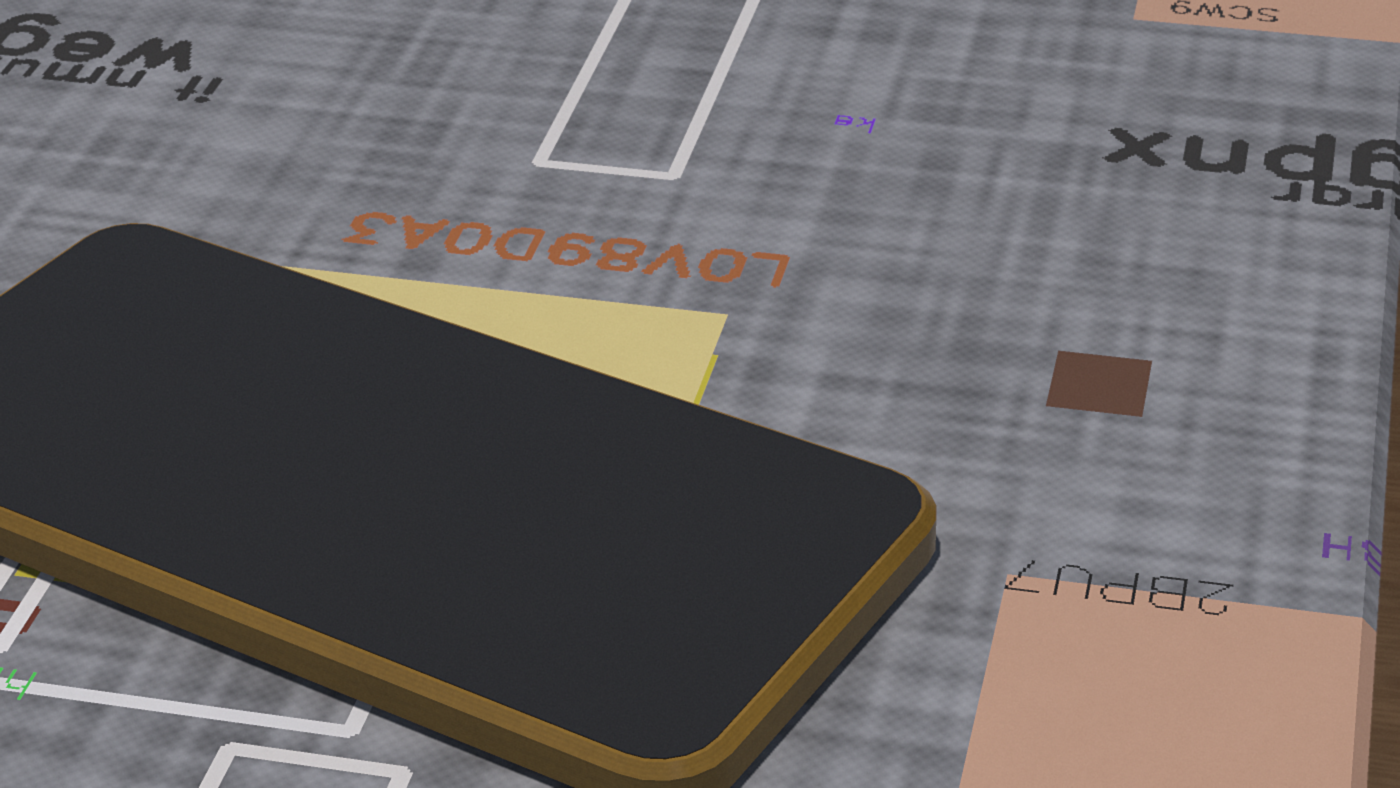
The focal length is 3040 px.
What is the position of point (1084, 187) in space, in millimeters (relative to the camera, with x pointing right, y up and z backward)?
(60, 32, -477)

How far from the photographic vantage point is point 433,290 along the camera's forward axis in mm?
455

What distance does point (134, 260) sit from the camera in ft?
1.468

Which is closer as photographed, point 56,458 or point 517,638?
point 517,638

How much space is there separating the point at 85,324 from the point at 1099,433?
14.4 cm

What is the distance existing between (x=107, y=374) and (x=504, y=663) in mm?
87

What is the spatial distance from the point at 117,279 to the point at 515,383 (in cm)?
6.6

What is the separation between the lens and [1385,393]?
1.413ft

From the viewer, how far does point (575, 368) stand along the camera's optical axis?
0.422 metres

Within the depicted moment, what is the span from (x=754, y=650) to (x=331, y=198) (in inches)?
5.49

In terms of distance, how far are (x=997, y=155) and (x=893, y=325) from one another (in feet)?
0.174

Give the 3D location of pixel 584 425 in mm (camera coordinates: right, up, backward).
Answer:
(-16, -4, -411)

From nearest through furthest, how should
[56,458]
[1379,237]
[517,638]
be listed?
[517,638] < [56,458] < [1379,237]

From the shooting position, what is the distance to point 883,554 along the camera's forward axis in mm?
386

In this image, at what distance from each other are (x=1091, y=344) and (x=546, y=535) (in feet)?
0.311

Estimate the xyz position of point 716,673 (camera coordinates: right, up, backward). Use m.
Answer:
(0.002, -0.034, -0.367)

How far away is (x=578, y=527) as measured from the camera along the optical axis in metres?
0.392

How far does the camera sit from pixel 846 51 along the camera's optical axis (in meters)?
0.516

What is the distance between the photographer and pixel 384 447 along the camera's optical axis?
0.407 metres

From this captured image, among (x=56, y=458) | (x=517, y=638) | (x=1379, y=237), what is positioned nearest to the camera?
(x=517, y=638)

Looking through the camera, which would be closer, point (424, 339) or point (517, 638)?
point (517, 638)

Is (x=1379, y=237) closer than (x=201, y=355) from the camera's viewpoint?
No

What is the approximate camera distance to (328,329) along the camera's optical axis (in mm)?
431
